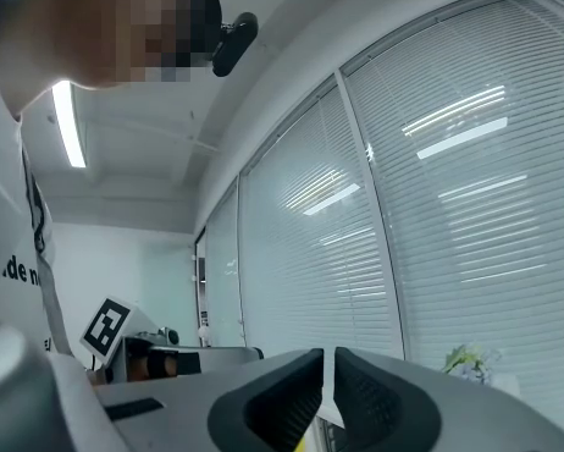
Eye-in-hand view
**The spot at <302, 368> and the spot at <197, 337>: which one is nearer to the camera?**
The spot at <302, 368>, it seems.

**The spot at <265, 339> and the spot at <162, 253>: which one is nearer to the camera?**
The spot at <265, 339>, it seems.

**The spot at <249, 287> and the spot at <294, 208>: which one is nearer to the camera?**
The spot at <294, 208>, it seems.

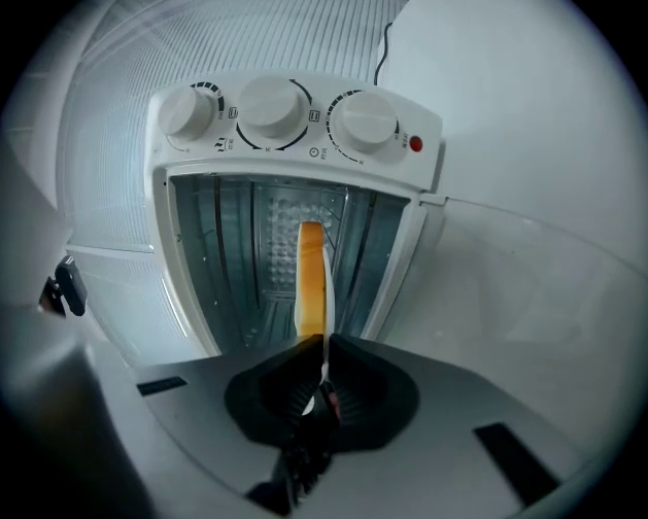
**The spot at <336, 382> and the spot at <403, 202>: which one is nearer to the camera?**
The spot at <336, 382>, it seems.

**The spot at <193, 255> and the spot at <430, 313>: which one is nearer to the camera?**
The spot at <430, 313>, it seems.

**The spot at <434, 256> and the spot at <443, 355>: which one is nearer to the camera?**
The spot at <443, 355>, it seems.

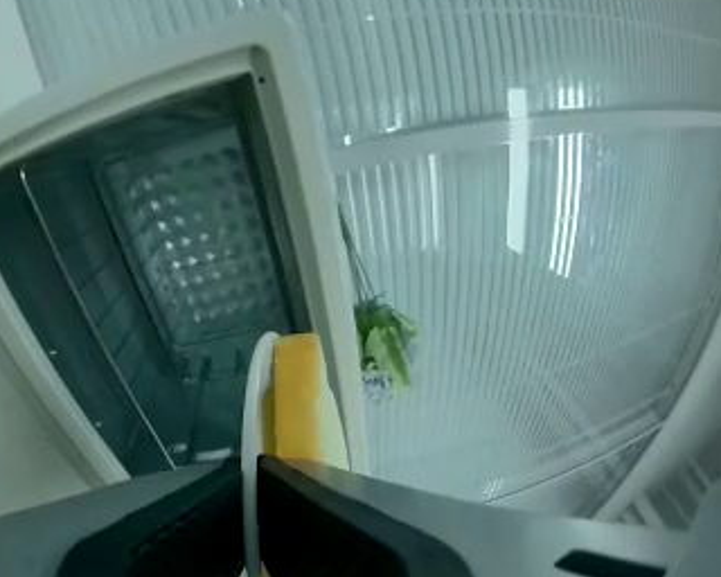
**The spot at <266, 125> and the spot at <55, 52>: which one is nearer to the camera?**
The spot at <266, 125>, it seems.

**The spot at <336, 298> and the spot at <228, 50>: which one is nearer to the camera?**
The spot at <228, 50>, it seems.

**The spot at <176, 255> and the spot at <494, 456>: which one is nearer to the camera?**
The spot at <176, 255>, it seems.

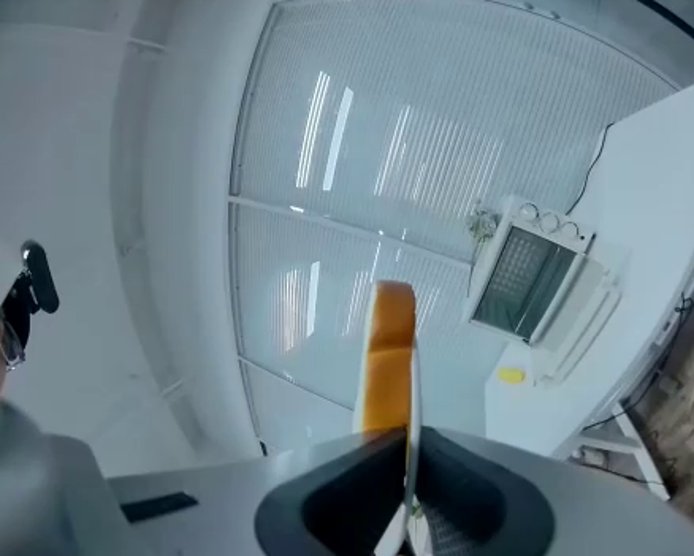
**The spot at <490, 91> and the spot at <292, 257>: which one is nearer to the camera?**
The spot at <490, 91>, it seems.

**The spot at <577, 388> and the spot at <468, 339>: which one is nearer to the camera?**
The spot at <577, 388>, it seems.

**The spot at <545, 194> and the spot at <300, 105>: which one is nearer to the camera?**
The spot at <545, 194>, it seems.

